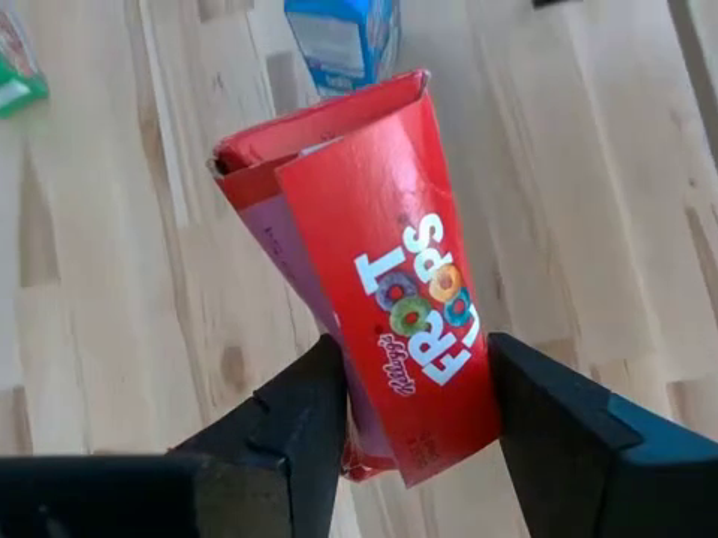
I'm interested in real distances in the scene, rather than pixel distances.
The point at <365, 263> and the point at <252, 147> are 2.7cm apart.
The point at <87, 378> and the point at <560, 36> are 42.5cm apart.
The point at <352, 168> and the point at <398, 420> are 4.6cm apart.
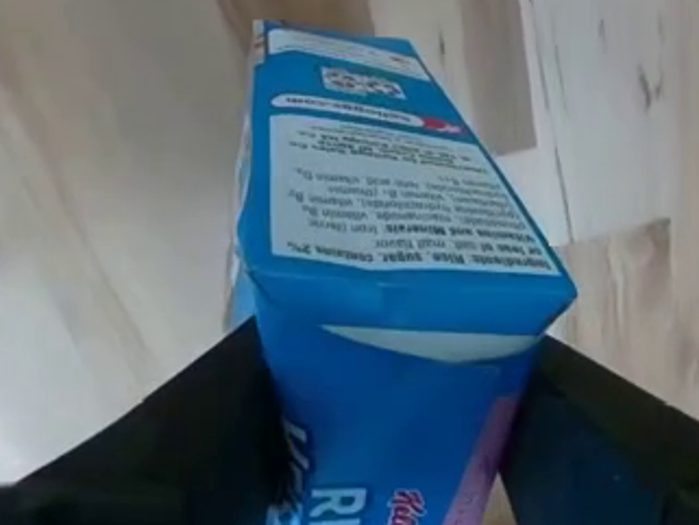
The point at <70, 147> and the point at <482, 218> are 16.8cm apart.
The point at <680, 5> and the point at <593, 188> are 6.4cm apart.
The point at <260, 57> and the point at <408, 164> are 5.1cm apart.
